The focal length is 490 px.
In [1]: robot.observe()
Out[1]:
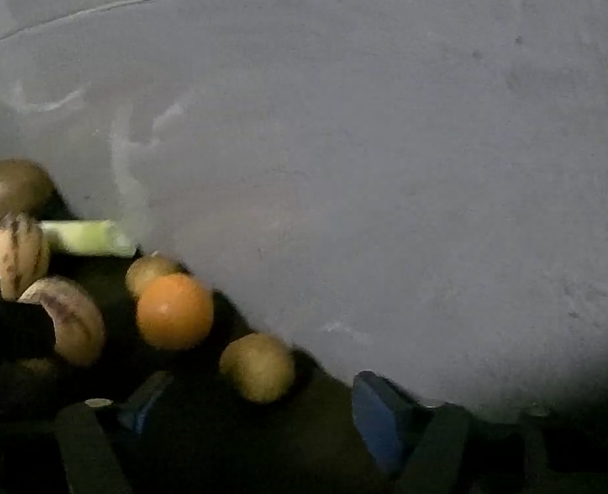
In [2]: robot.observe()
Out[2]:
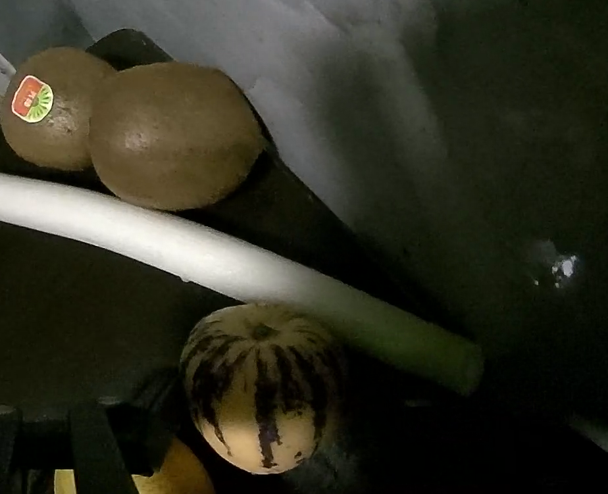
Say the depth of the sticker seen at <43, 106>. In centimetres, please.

18.0

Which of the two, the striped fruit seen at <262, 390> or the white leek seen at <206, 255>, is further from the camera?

white leek

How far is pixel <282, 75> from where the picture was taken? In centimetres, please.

13.4

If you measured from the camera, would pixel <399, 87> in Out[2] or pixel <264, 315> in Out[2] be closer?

pixel <399, 87> in Out[2]

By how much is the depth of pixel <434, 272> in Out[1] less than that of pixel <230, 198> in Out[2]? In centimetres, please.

9.0

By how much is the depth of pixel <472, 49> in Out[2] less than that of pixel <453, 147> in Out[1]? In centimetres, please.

2.3

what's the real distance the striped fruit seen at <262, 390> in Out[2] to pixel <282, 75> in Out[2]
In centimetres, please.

8.8

